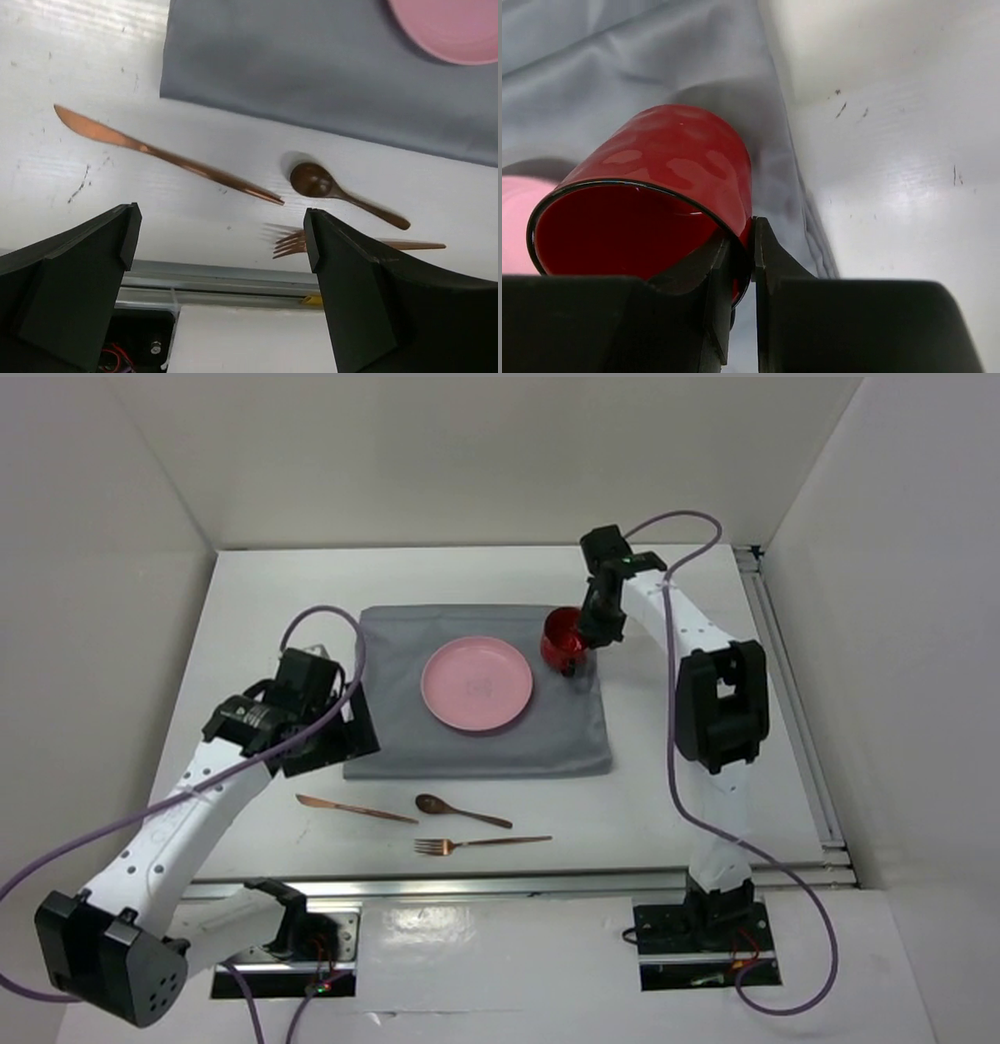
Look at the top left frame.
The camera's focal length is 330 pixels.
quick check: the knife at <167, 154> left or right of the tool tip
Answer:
Left
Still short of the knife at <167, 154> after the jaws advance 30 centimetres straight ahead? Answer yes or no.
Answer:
No
